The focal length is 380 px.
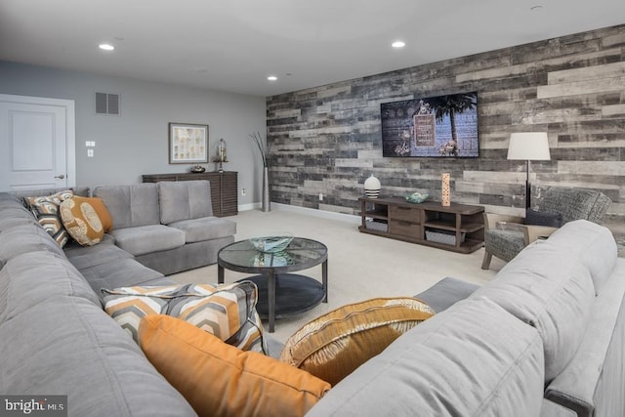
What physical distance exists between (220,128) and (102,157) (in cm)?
226

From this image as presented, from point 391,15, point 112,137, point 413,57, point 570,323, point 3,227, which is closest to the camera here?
point 570,323

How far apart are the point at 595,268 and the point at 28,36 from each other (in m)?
5.30

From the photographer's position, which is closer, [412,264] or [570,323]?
[570,323]

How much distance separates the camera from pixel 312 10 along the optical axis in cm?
342

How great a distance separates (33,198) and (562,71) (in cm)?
536

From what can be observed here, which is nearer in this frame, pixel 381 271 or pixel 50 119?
pixel 381 271

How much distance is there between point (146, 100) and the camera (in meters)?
6.53

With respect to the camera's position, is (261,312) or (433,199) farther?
(433,199)

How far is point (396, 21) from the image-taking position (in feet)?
12.2

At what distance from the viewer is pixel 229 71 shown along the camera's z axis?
5812mm

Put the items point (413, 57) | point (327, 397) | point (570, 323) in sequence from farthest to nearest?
point (413, 57)
point (570, 323)
point (327, 397)

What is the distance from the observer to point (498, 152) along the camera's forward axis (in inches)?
189

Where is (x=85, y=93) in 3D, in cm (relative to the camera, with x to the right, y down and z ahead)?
(-348, -177, 587)

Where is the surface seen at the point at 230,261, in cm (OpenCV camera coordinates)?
(-57, 37, 270)

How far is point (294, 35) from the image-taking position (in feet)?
13.5

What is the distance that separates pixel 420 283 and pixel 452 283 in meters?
1.42

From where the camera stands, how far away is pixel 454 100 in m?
5.04

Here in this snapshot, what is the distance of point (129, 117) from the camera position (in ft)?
20.8

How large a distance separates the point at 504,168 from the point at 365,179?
2264 millimetres

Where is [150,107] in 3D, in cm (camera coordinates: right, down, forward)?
(-278, -173, 658)

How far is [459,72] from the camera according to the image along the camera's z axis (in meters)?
5.06

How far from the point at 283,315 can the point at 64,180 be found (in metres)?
4.96
